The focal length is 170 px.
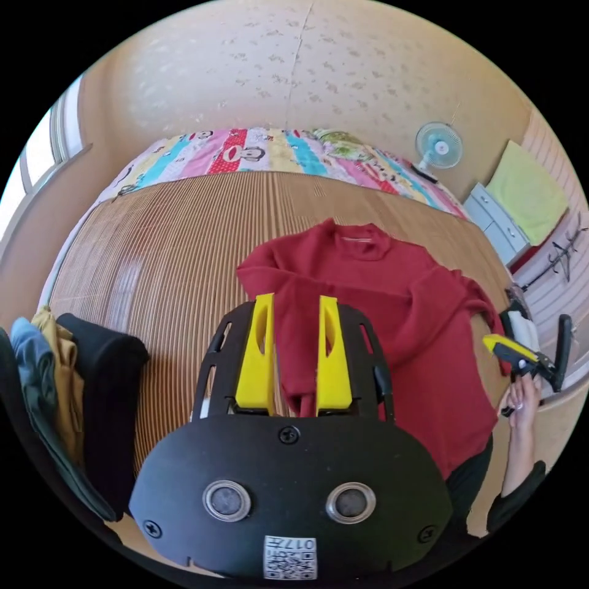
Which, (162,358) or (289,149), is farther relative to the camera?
(289,149)

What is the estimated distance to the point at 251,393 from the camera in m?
0.06

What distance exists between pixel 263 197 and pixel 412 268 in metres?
0.42

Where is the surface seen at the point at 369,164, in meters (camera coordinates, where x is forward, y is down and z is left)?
(0.736, -0.749, -0.406)

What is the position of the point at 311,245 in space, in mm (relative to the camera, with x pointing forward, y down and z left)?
(317, -101, -30)

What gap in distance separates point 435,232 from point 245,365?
77.5 cm

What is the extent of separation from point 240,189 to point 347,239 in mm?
329

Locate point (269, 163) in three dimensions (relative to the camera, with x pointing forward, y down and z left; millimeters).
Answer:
(533, -513, 99)

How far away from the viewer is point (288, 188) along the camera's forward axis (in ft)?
1.48

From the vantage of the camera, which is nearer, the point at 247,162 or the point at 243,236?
the point at 243,236

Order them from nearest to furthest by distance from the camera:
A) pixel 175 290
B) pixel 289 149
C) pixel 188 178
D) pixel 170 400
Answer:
pixel 170 400, pixel 175 290, pixel 188 178, pixel 289 149

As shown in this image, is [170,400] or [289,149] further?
[289,149]

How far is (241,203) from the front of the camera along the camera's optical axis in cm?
39.0

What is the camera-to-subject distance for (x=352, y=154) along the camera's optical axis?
735 millimetres

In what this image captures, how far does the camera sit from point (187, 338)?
0.23m

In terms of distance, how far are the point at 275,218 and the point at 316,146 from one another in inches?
30.76

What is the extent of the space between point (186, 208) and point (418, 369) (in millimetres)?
625

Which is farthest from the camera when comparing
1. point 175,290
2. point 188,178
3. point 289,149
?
point 289,149

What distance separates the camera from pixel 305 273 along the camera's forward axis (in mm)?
288

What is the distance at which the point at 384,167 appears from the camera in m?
0.78

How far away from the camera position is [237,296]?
275mm

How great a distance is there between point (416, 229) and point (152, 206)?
0.86 metres

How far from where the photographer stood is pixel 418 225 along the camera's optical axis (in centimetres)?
50.6
